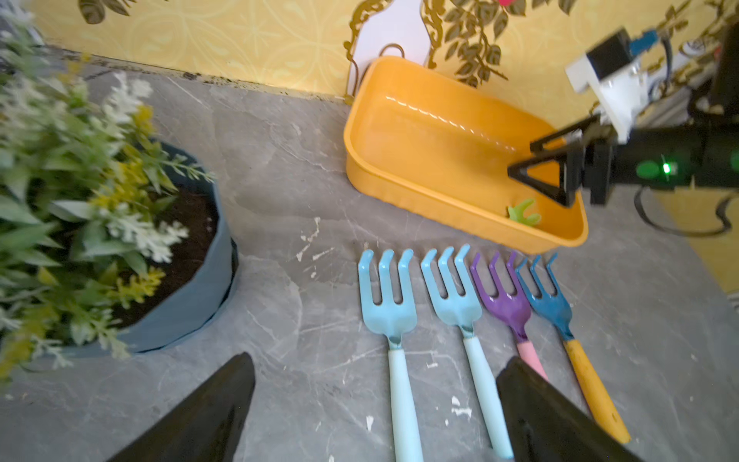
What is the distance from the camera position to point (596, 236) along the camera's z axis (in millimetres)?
459

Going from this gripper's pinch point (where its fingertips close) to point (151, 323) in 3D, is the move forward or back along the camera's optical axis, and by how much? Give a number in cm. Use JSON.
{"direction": "forward", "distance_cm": 5.2}

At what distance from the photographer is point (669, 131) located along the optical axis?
0.704ft

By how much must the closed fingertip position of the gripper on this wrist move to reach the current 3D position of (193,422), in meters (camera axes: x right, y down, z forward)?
(-0.046, -0.003, -0.029)

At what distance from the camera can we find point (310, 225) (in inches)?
12.89

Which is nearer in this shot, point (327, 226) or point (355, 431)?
point (355, 431)

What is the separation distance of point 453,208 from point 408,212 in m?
0.074

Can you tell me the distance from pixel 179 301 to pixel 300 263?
15.2cm

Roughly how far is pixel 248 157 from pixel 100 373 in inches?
9.82

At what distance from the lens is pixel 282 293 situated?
0.922ft

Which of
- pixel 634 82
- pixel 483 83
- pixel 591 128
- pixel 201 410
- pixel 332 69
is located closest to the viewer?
pixel 201 410

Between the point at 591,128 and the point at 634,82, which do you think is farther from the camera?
the point at 591,128

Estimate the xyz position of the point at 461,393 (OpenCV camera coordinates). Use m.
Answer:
(0.098, 0.173, 0.281)

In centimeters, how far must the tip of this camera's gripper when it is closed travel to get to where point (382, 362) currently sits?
20.0

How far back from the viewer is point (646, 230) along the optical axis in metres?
0.504

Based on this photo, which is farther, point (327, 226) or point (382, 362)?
point (327, 226)

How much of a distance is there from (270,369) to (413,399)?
14.0 centimetres

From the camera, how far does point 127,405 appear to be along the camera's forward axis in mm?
210

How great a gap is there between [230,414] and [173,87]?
1.450 feet

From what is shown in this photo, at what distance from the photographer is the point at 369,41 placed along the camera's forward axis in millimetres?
407

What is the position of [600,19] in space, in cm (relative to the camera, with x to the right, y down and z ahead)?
(37.4, -31.3, 42.0)

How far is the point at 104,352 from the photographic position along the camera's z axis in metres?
0.142

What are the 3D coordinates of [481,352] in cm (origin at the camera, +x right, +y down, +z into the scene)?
(12.3, 13.5, 28.8)

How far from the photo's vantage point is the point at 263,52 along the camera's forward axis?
401 mm

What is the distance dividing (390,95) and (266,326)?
394 mm

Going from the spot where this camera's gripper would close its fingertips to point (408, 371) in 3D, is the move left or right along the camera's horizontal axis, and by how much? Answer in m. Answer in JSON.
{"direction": "right", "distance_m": 0.040}

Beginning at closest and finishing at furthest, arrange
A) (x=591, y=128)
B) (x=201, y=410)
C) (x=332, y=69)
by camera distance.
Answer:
(x=201, y=410) < (x=591, y=128) < (x=332, y=69)
